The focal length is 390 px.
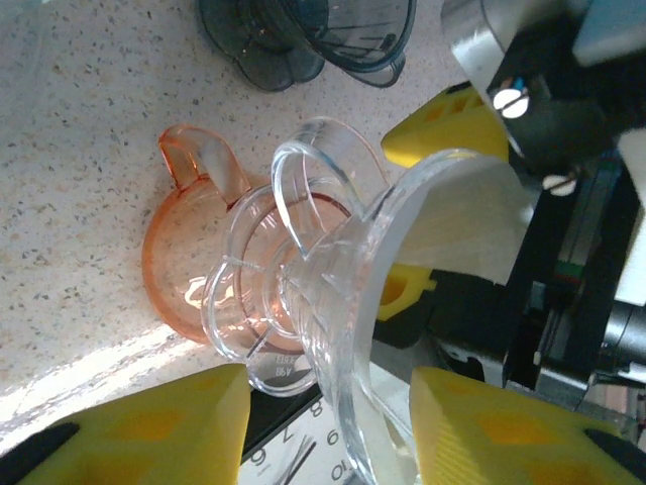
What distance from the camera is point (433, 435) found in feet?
0.247

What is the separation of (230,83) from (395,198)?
0.188 m

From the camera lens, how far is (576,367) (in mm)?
86

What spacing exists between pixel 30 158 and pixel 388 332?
0.591 feet

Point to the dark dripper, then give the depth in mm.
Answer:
(303, 40), 181 mm

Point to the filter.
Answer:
[473, 217]

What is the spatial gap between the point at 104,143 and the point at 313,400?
0.194 meters

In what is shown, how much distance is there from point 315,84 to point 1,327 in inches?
9.24

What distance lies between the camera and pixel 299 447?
259mm

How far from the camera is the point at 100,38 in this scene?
19.4cm

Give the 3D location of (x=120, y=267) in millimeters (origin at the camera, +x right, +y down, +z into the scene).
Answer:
(-108, 13, 208)

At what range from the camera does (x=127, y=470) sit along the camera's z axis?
56 millimetres

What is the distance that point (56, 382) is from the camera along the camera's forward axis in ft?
0.631

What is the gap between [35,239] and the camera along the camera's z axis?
183mm

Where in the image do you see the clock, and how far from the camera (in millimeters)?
(294,455), 257 millimeters

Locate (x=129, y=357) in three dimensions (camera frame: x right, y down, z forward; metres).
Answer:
(-0.106, 0.063, 0.214)

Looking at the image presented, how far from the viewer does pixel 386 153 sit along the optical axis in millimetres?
186

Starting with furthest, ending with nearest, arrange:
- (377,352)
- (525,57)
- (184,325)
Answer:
(184,325)
(377,352)
(525,57)

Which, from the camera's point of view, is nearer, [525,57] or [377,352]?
[525,57]

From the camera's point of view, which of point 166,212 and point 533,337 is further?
point 166,212
